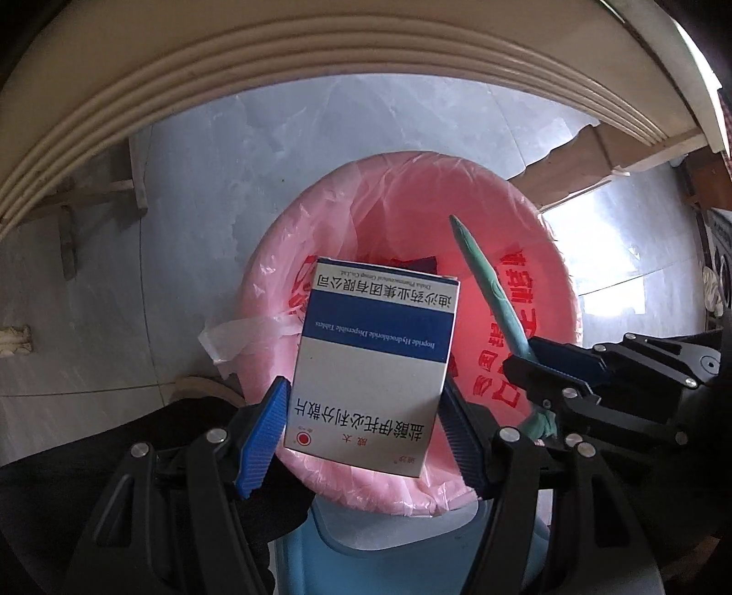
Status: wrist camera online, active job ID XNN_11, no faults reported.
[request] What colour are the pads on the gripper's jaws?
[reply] The pads are blue.
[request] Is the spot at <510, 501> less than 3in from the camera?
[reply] yep
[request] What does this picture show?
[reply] A black gripper with blue pads holds a small printed box over a round bin lined with a pink plastic bag, on a grey tiled floor.
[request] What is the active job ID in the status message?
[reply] The active job ID is XNN_11.
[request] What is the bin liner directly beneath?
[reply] The liner is beneath the box held in the gripper.
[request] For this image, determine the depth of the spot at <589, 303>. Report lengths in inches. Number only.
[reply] 20.4
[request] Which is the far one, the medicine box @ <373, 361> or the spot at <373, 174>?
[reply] spot at <373, 174>
